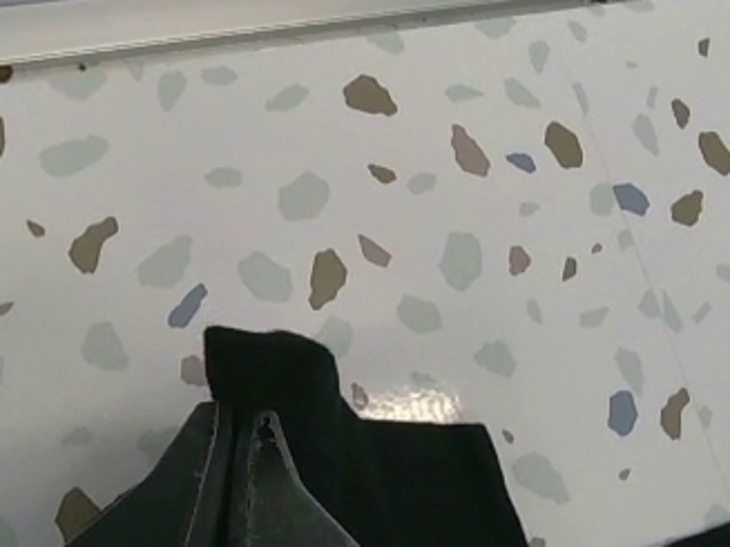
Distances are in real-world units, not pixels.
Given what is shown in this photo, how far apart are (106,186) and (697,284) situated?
0.218m

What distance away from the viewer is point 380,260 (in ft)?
0.943

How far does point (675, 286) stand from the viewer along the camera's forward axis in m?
0.331

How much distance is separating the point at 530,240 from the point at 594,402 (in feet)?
0.197

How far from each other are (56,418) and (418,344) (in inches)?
4.53

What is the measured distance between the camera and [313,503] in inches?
3.93

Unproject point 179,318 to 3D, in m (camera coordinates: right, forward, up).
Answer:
(-0.056, 0.257, -0.013)

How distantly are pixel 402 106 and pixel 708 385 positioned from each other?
14.9cm

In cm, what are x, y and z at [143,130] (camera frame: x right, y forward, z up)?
(-7.0, 26.9, 4.5)

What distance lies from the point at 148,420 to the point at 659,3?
269mm

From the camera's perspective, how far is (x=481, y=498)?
0.907 ft

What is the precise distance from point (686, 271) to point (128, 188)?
20.7 cm

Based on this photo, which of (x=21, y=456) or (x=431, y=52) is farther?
(x=431, y=52)

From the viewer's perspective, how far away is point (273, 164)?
0.282m

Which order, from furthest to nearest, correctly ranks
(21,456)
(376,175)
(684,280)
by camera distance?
(684,280) → (376,175) → (21,456)

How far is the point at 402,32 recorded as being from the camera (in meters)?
0.317

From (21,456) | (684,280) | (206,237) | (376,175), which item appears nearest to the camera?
(21,456)

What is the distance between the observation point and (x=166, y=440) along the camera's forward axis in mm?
245

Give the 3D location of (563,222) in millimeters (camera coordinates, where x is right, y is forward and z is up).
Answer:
(70, 320, 18)

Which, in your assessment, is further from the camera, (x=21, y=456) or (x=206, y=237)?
(x=206, y=237)

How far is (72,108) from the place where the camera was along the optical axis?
0.262 metres

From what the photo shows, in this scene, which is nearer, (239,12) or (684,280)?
(239,12)

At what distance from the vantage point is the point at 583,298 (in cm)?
31.4
